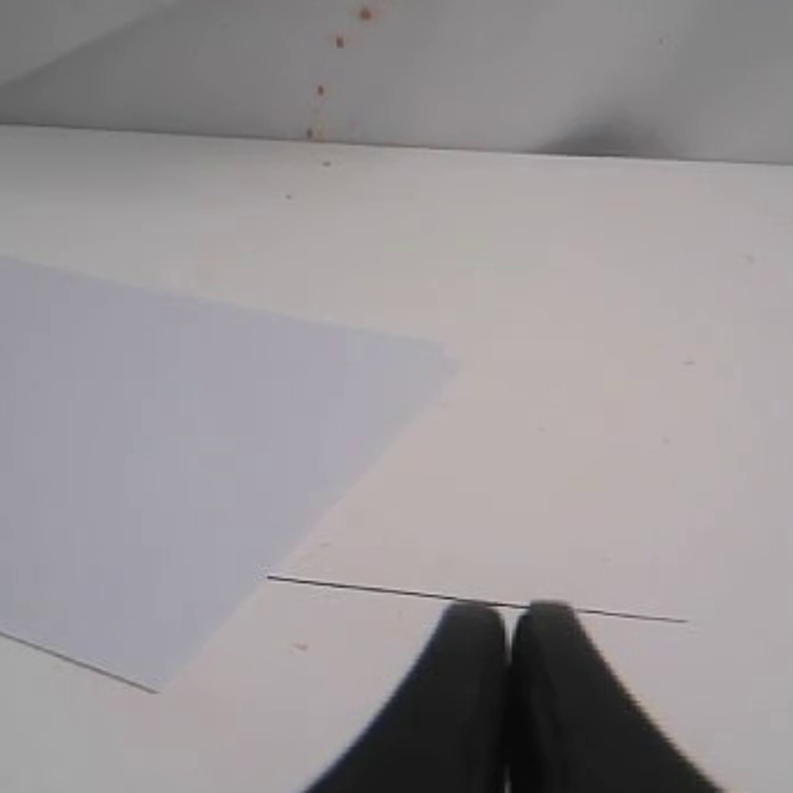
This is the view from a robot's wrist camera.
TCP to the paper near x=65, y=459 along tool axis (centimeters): 31.2
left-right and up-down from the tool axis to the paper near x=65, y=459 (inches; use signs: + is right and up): [-6.4, -3.7]
